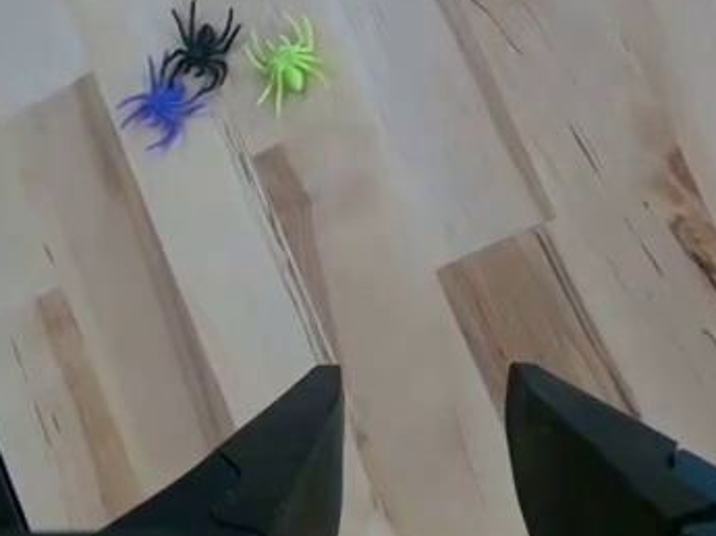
**Question:** Which is nearer the right edge of the frame, the small purple spider at (x=164, y=106) or the green spider at (x=285, y=61)?
**Answer:** the green spider

**Question:** Suppose each object is pasted where the other one was. Is the small purple spider at (x=164, y=106) now to the left or right of the green spider at (x=285, y=61)?
**Answer:** right

